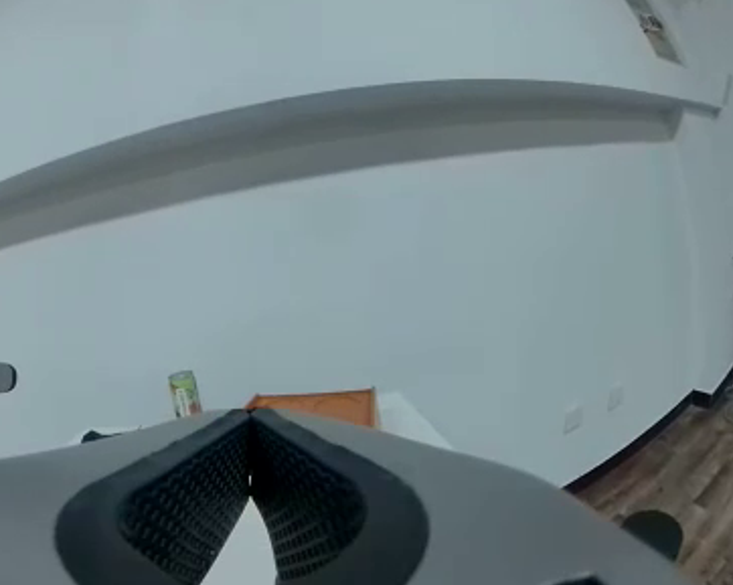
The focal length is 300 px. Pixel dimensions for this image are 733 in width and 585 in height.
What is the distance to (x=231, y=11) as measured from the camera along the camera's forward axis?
546mm

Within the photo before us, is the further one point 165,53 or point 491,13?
point 491,13

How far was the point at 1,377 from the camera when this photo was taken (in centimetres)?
11.7

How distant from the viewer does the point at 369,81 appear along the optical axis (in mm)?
649

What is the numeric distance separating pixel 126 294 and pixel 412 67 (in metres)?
0.969

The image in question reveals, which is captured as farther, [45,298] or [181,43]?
[45,298]

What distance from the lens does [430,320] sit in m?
0.881

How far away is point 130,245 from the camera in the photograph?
25.68 inches

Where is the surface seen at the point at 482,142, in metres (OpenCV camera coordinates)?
(0.381, -0.443, 0.914)

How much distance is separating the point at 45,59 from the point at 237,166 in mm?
706

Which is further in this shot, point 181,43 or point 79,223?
point 79,223

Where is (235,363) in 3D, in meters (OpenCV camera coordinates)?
(-0.331, 0.195, 0.748)

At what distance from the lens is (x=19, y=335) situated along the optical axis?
0.553 meters

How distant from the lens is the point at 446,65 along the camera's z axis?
27.63 inches

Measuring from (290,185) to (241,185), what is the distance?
13.2 centimetres

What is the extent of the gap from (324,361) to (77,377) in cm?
74.0

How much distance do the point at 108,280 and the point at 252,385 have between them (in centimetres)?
50.6

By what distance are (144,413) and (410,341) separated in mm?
774

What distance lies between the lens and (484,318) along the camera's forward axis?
92.8 centimetres

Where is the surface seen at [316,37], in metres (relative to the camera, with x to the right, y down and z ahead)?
(-0.077, -0.627, 0.611)

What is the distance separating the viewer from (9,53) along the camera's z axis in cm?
33.6
